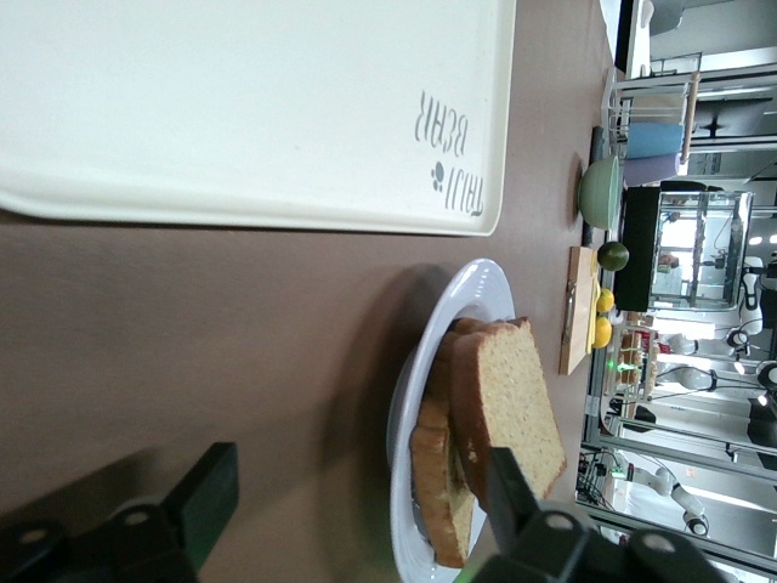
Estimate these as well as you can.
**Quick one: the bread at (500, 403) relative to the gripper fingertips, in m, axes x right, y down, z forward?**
[0.070, -0.003, 0.095]

